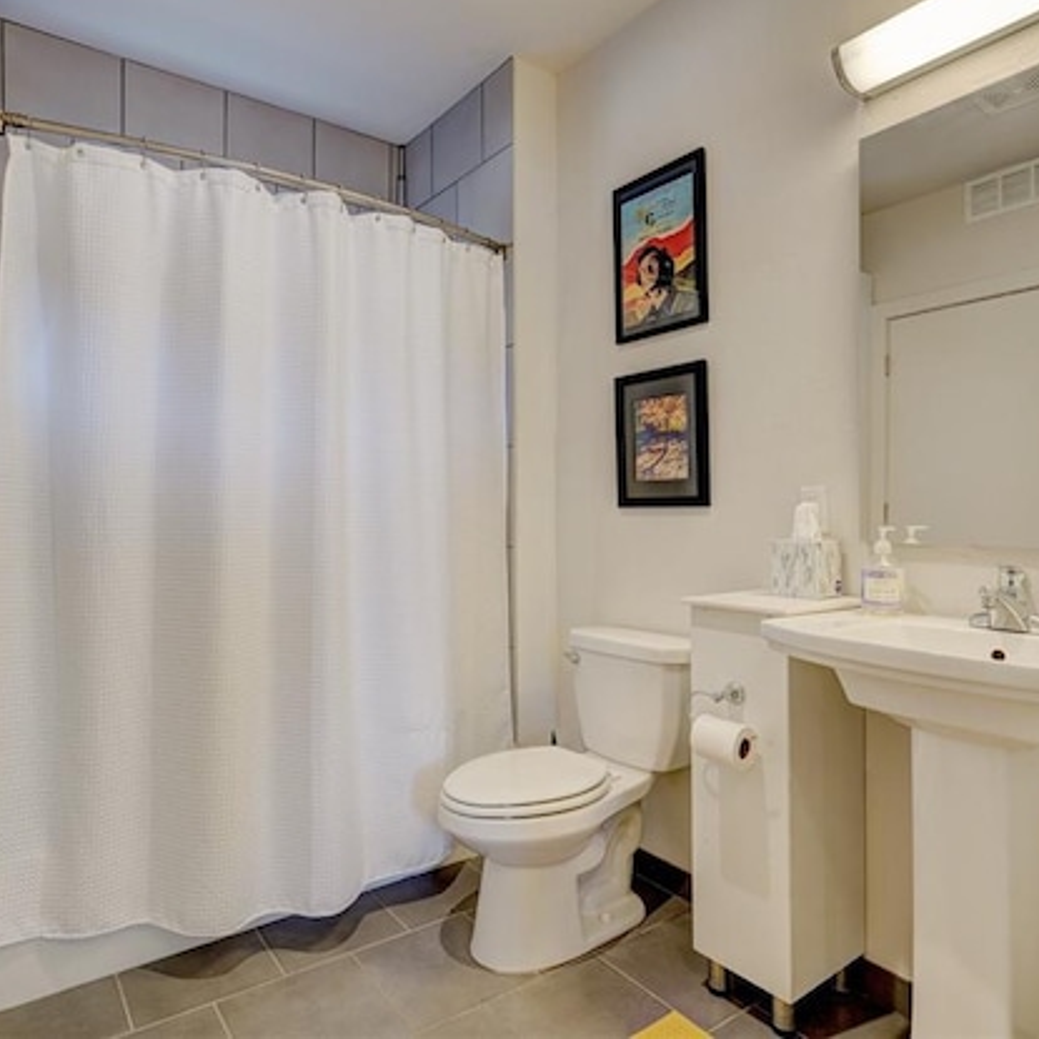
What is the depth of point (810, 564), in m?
1.633
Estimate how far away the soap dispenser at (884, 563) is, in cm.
152.5
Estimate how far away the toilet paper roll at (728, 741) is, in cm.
152.1
